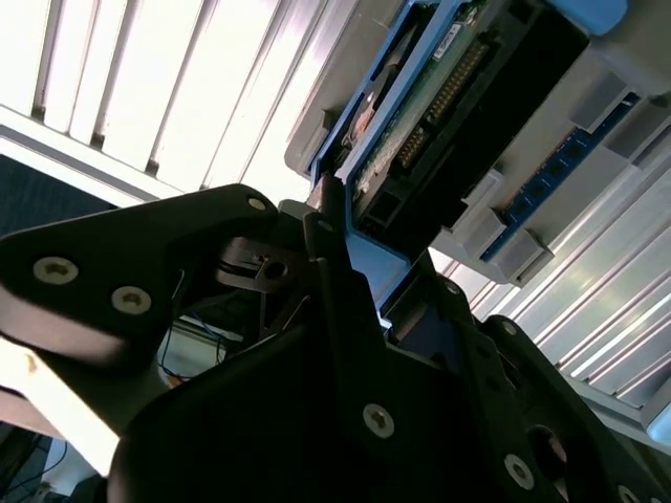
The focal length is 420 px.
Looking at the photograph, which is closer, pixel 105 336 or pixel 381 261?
pixel 105 336

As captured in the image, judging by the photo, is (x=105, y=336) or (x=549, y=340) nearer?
(x=105, y=336)

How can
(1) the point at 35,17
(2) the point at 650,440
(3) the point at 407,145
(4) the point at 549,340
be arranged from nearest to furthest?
(3) the point at 407,145, (1) the point at 35,17, (4) the point at 549,340, (2) the point at 650,440

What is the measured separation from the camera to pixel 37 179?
46.46 inches

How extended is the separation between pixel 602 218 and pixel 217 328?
1039mm

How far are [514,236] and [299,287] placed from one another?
0.829ft

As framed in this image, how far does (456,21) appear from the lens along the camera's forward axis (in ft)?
0.398

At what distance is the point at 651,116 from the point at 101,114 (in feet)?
1.168

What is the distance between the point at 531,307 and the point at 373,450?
33.7 centimetres

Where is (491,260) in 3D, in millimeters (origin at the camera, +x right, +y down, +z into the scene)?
(122, 10, 323)

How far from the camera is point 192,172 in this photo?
29.9 centimetres

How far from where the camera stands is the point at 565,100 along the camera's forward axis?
0.261m

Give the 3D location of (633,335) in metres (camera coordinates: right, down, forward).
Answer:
(0.270, 0.079, 0.371)

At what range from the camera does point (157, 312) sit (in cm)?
7.1

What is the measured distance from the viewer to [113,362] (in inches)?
2.66

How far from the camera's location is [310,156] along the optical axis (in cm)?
27.3

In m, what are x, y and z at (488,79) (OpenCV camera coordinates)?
(0.041, -0.045, 0.110)

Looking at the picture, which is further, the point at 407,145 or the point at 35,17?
the point at 35,17

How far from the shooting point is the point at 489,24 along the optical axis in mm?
106

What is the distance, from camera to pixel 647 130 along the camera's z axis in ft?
0.831

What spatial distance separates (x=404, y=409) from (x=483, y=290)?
29.9 cm

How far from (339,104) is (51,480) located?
2.111m

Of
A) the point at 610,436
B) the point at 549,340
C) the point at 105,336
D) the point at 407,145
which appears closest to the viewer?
the point at 105,336
